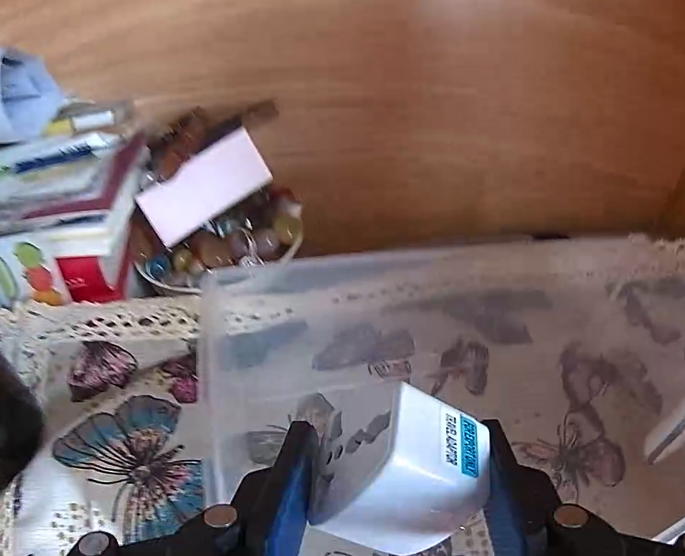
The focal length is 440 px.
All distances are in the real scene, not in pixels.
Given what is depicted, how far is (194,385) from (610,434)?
22.8 centimetres

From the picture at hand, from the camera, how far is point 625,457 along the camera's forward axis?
0.186 m

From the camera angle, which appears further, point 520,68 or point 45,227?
point 520,68

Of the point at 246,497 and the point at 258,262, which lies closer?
the point at 246,497

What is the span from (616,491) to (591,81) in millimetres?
313

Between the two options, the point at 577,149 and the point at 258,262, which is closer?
the point at 258,262

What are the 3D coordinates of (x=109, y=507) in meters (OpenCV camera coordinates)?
(-0.110, 0.099, 0.160)

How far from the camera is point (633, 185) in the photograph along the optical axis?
37.2cm

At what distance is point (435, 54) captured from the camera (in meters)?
0.275

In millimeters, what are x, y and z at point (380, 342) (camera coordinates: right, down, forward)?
(22, 37, 253)

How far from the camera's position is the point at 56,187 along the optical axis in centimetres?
16.1

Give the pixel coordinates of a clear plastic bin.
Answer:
[225, 361]

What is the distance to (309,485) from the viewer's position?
0.329ft

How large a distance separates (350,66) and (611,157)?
25.9 centimetres

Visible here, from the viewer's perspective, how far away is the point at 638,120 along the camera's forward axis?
326 mm

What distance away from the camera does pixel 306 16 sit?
0.246 metres

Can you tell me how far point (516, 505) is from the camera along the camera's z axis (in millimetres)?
72

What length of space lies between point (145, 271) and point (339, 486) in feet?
0.621

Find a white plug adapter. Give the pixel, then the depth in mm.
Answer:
(408, 476), 81 mm
